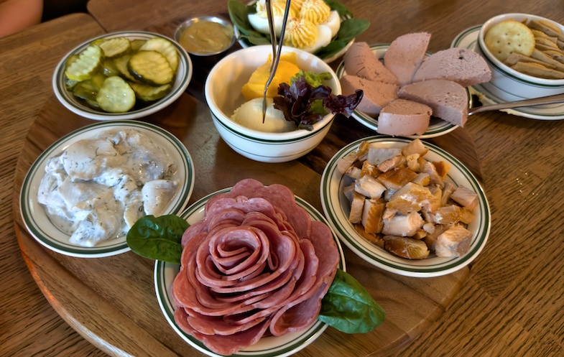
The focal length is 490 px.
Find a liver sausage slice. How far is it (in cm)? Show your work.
Pixel: (455, 67)
Edges: (419, 67), (488, 67)
Size in the image = 488 - 419 = 69 px
Actual size ≈ 6.6 cm
Distance = focal length * actual size / size in the image = 490 * 6.6 / 69 = 46.9 cm
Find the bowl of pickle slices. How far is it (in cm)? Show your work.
Pixel: (123, 75)
Edges: (52, 85), (192, 65)
Size in the image = sqrt((192 - 52)^2 + (85 - 65)^2) = 141 px
Actual size ≈ 13.5 cm
Distance = focal length * actual size / size in the image = 490 * 13.5 / 141 = 46.9 cm
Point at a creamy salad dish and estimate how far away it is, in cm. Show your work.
Pixel: (106, 184)
Edges: (44, 209), (171, 159)
Size in the image = sqrt((171 - 44)^2 + (209 - 159)^2) = 136 px
Actual size ≈ 10.9 cm
Distance = focal length * actual size / size in the image = 490 * 10.9 / 136 = 39.3 cm
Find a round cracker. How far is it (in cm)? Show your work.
Pixel: (509, 39)
Edges: (483, 40), (534, 38)
Size in the image = sqrt((534 - 483)^2 + (40 - 38)^2) = 51 px
Actual size ≈ 5.1 cm
Distance = focal length * actual size / size in the image = 490 * 5.1 / 51 = 49.0 cm
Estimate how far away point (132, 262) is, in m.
0.379
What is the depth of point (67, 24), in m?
0.555
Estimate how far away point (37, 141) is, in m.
0.444
